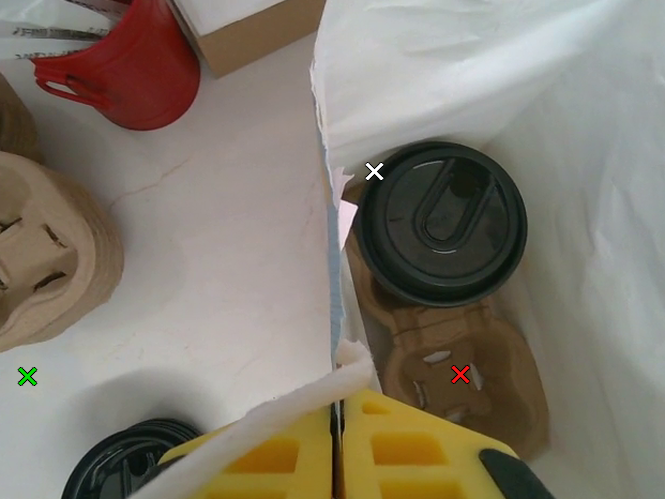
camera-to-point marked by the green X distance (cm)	32.0
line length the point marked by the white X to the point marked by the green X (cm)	30.8
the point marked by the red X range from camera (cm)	28.6
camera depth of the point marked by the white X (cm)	21.7
